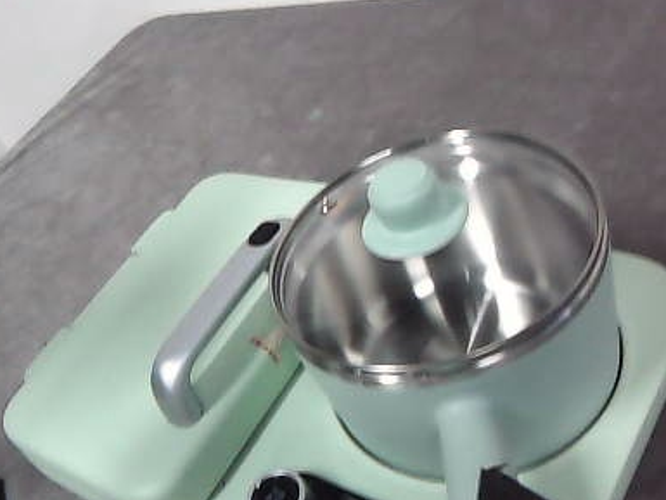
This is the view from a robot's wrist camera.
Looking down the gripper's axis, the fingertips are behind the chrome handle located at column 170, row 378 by 27.6 centimeters.
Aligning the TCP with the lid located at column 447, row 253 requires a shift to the right.
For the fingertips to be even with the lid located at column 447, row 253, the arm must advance 25.1 centimeters.
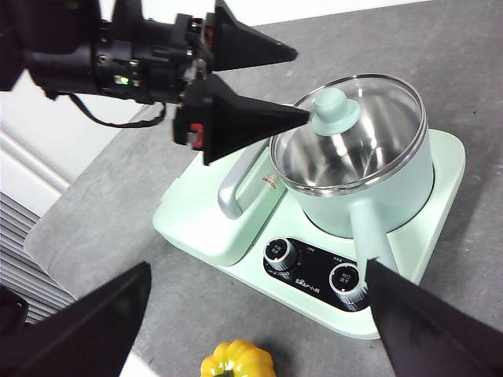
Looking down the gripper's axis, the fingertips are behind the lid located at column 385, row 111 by 26.5 centimeters.
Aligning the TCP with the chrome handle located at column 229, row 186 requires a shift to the left.
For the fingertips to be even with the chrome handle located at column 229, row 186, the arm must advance 28.6 centimeters.
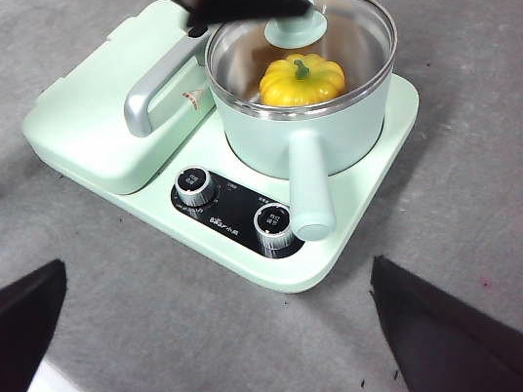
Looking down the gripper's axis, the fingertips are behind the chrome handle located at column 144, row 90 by 30.0 centimeters.
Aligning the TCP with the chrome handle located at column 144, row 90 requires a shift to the left.
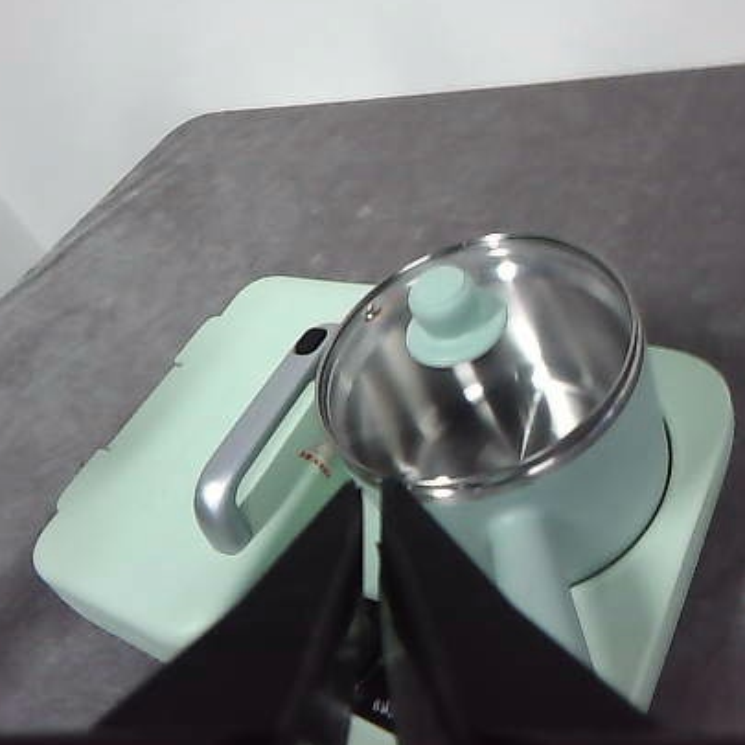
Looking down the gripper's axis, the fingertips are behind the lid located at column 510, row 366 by 26.3 centimeters.
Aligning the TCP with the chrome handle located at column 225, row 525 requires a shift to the left.
